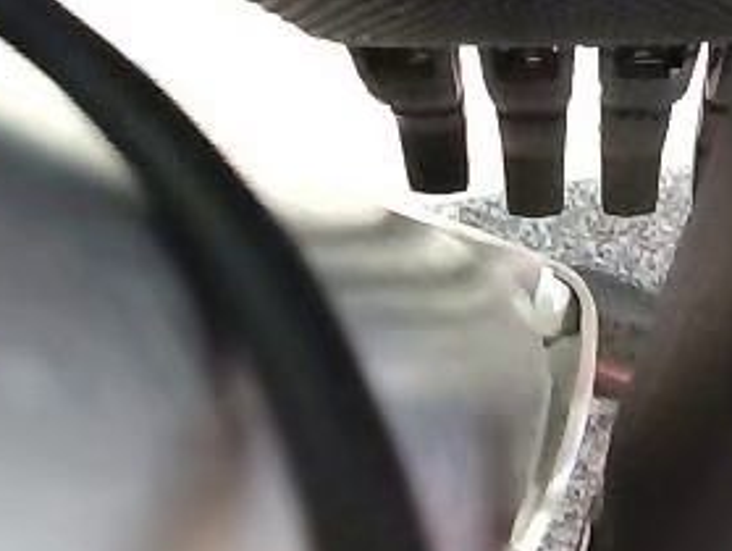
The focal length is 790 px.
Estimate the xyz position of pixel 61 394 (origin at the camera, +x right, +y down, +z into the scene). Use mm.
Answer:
(-19, 8, 59)

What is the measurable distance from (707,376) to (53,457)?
0.155ft

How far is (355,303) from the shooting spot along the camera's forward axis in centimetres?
10.8

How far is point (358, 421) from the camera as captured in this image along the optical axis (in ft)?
0.24

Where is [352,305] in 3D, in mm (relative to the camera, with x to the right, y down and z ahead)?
(-1, 4, 106)

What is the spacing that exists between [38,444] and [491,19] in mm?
55

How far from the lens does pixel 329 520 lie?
0.223 ft

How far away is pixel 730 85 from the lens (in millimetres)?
119

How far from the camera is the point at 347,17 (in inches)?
3.33

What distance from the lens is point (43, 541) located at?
56mm

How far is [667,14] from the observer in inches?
2.77

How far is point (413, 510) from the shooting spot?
76 mm

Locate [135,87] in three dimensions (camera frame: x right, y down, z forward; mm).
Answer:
(-18, -16, 73)

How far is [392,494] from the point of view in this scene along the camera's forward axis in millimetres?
73
